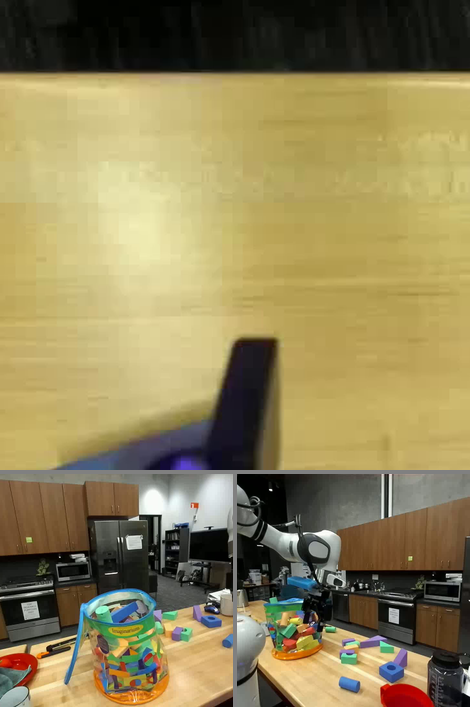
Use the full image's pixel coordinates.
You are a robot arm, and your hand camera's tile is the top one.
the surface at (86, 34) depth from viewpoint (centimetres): 126.0
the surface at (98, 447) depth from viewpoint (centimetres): 41.3
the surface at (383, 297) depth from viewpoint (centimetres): 40.8
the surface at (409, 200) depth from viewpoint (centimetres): 40.6
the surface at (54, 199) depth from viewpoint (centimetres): 40.9
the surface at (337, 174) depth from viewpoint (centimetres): 40.6
